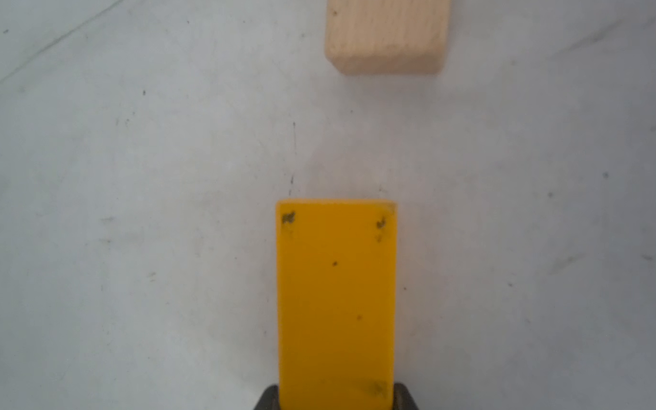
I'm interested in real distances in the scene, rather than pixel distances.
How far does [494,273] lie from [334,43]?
68mm

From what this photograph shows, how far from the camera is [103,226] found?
0.121 m

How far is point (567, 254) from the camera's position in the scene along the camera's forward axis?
0.078 m

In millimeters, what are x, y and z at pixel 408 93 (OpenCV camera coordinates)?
(22, -28, 87)

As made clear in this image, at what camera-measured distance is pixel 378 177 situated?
9.0 centimetres

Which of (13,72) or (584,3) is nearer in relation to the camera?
(584,3)

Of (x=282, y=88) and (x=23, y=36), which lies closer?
(x=282, y=88)

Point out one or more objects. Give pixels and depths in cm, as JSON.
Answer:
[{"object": "natural wood block", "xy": [387, 1], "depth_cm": 7.4}, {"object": "amber block", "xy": [337, 298], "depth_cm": 7.8}]

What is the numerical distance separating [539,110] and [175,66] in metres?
0.108

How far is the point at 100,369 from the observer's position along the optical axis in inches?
4.93

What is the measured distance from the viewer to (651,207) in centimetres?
7.3

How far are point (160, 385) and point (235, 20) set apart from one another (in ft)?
0.393

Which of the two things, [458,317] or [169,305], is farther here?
[169,305]

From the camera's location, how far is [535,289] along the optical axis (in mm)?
81

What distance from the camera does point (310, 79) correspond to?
9.5cm

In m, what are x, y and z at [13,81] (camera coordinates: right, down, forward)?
(-0.123, -0.045, 0.131)

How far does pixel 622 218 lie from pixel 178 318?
133mm

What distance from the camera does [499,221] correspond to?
0.082 m
